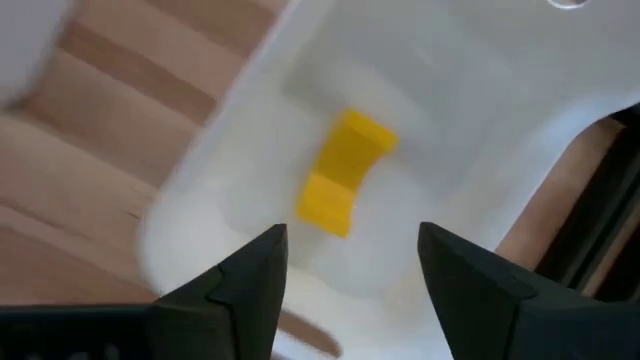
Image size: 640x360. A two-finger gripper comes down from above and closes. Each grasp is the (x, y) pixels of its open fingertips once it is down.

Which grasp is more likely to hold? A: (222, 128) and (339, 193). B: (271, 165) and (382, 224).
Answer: B

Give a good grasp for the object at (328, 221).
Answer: [[278, 166], [378, 215]]

